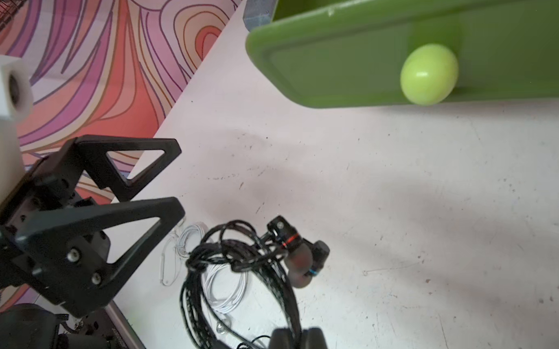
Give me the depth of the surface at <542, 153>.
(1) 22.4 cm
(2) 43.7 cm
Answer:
(1)
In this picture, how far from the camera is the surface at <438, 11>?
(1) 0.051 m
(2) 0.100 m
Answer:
(2)
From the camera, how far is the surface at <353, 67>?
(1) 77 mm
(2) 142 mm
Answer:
(2)
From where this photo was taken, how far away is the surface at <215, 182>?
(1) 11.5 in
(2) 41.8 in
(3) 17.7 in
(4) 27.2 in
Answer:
(3)
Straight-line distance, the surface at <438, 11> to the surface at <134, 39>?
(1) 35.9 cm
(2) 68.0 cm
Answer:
(2)
